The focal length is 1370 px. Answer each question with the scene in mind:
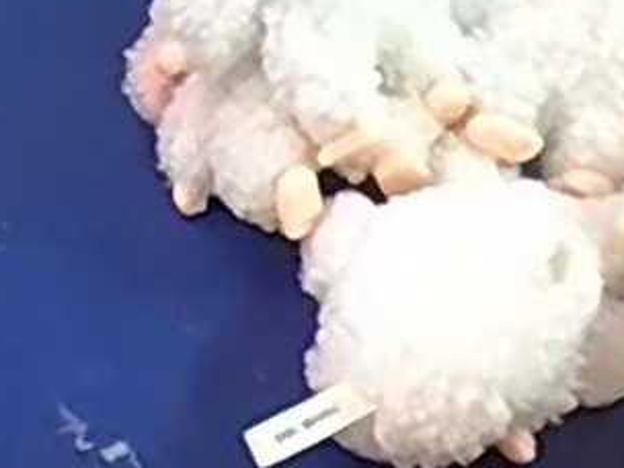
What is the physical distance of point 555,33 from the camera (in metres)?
0.438

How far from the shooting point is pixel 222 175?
0.412 meters

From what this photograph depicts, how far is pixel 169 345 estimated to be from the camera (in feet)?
1.357

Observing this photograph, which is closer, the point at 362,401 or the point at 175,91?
the point at 362,401

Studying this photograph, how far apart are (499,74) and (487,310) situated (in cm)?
10.2

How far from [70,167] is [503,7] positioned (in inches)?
5.87

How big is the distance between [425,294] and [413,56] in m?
0.089

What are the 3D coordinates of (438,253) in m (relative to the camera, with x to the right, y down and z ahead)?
(0.035, 0.005, 0.388)

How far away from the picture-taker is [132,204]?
17.41 inches

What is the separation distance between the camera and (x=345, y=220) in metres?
0.409

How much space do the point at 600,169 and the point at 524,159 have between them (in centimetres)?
2.4

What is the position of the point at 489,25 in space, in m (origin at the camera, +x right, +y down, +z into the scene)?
(0.056, -0.066, 0.446)

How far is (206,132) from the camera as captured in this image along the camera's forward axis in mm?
423

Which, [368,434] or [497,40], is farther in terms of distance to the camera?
[497,40]

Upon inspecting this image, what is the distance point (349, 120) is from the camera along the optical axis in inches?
15.77

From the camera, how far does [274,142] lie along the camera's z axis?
0.410 metres

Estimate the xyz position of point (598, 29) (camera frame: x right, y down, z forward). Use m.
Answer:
(0.088, -0.063, 0.437)

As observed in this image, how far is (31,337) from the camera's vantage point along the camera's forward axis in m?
0.411

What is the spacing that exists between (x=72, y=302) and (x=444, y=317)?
123 millimetres

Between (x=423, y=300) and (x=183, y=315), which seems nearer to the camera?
(x=423, y=300)

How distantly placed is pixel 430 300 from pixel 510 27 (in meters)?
0.114
